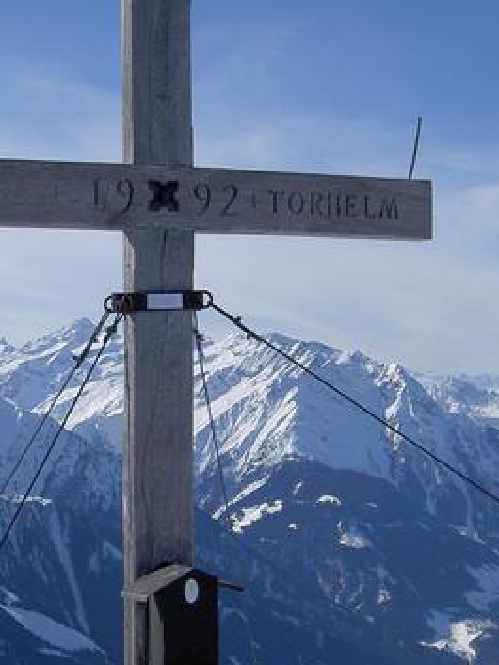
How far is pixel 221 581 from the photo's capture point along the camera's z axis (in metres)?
7.85

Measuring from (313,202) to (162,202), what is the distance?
1.06m

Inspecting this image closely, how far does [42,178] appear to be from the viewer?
26.5ft

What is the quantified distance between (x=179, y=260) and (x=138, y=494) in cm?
150

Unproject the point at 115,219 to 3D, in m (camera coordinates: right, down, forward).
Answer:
(-0.84, -0.71, 8.21)

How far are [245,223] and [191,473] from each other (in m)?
1.68

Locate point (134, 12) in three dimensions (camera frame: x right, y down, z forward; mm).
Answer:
(-724, -2006, 8320)

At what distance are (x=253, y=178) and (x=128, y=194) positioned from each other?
2.79ft

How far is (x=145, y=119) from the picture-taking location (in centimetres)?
832

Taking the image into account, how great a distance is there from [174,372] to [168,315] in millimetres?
357

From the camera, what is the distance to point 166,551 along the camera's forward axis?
8245 mm

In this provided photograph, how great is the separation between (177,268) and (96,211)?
624 millimetres

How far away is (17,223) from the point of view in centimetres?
800

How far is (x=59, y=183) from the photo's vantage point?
8.10m

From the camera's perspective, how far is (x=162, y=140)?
8.34 meters

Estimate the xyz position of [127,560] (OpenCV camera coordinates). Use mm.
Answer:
(-786, 1461, 8332)

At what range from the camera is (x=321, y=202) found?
8748 mm

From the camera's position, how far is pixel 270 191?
28.2 ft
